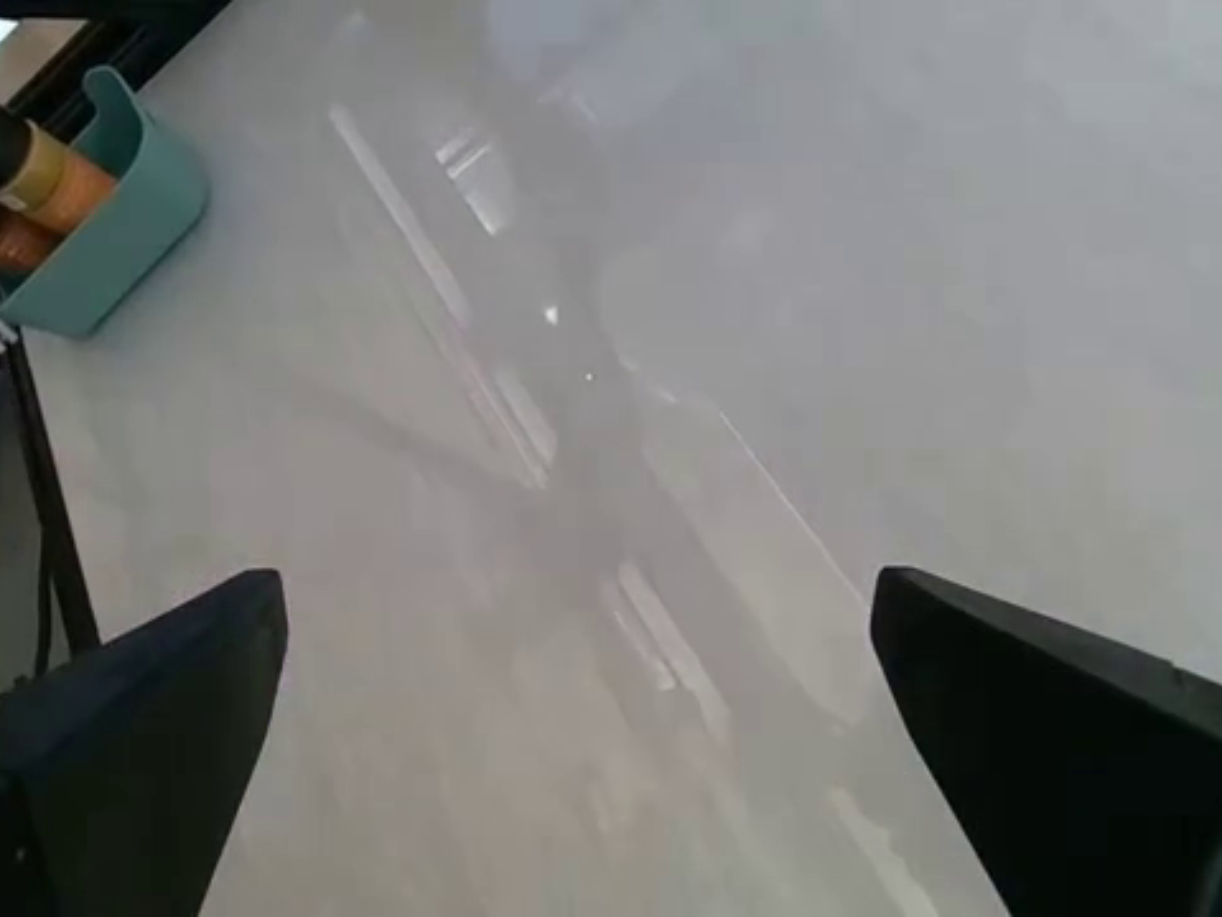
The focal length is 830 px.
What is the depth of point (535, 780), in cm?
33.0
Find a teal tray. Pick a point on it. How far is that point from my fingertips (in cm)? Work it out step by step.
Where the fingertips would meet: at (593, 601), depth ≈ 10.9 cm
Teal tray: at (70, 294), depth ≈ 48.7 cm
Forward = object depth − fingertip depth = 48.7 − 10.9 = 37.8 cm
Right of the fingertips ≈ -27.4 cm
Down from the fingertips ≈ -11.7 cm
Total distance = √(forward² + right² + down²) = √(37.8² + (-27.4)² + (-11.7)²) = 48.1 cm
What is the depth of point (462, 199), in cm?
42.5
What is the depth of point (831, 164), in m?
0.346
